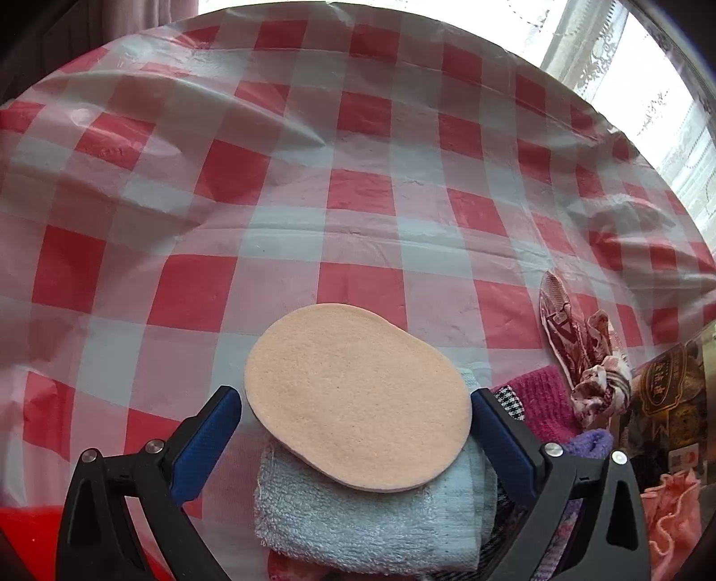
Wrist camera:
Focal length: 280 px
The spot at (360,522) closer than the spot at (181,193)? Yes.
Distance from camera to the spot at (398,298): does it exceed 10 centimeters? Yes.
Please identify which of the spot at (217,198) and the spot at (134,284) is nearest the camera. spot at (134,284)
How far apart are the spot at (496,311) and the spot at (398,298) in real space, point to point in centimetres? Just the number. 7.5
